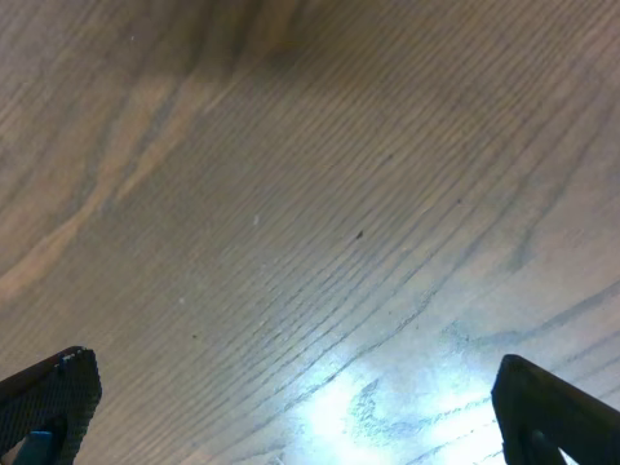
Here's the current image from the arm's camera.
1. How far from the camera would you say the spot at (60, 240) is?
25.3cm from the camera.
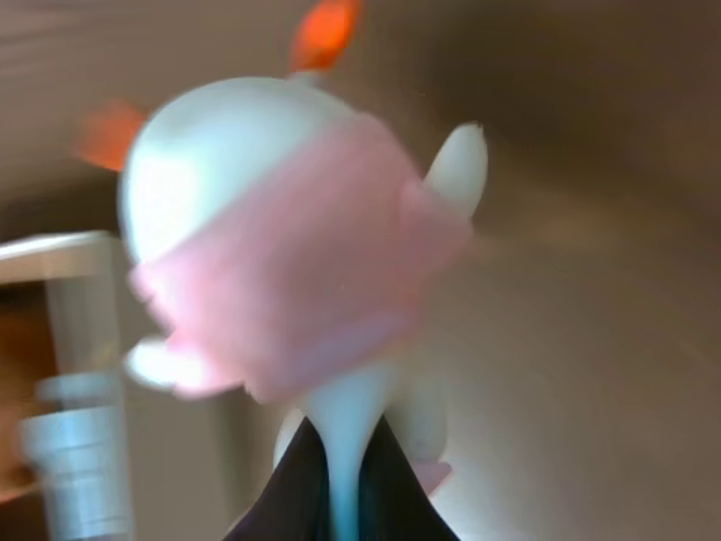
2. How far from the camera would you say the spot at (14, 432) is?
23.2cm from the camera.
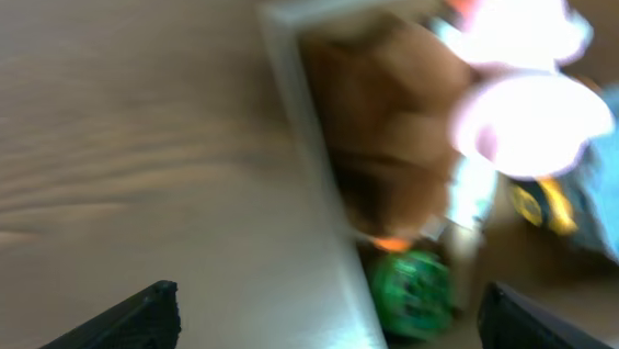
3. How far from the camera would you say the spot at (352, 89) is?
17.4cm from the camera.
